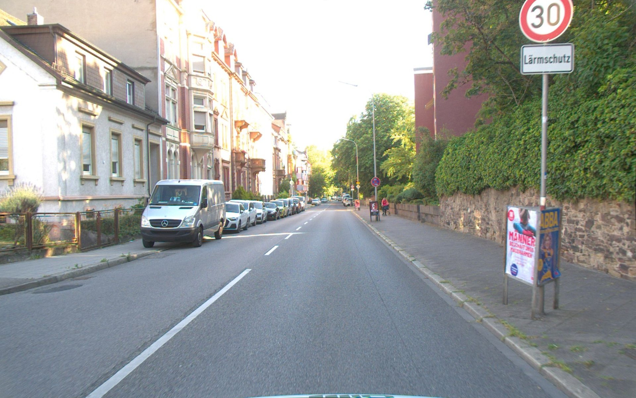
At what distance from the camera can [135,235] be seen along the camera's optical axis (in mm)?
20938

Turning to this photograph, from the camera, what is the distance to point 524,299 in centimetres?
749

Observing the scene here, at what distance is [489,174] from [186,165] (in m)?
24.8

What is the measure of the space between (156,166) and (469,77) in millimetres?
22681

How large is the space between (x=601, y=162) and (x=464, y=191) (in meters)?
10.2

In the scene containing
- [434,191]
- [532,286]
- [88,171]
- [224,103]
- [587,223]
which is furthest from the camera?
[224,103]

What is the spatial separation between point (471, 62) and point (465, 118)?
21171 mm

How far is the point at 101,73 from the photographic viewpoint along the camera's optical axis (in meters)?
24.4

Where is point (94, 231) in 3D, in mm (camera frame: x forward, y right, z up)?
(19981, -8543, -1256)

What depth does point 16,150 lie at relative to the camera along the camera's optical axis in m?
19.9

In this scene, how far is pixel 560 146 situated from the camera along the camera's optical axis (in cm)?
1031

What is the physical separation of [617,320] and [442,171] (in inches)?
668

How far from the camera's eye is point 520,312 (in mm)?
6753

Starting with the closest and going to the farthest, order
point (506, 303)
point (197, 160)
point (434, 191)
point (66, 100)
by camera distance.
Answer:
point (506, 303), point (66, 100), point (434, 191), point (197, 160)

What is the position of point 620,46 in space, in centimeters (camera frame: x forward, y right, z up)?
(914, 508, 242)

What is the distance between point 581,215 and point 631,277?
2141 millimetres

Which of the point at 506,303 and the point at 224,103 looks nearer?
the point at 506,303

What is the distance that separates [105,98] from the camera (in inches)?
898

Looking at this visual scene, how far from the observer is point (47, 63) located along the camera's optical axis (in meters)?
19.9

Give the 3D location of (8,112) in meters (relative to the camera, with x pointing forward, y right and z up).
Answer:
(19.90, -11.72, 2.95)

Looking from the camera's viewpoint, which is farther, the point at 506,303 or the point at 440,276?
the point at 440,276

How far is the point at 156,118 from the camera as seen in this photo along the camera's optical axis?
29102mm

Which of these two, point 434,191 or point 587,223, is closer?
point 587,223
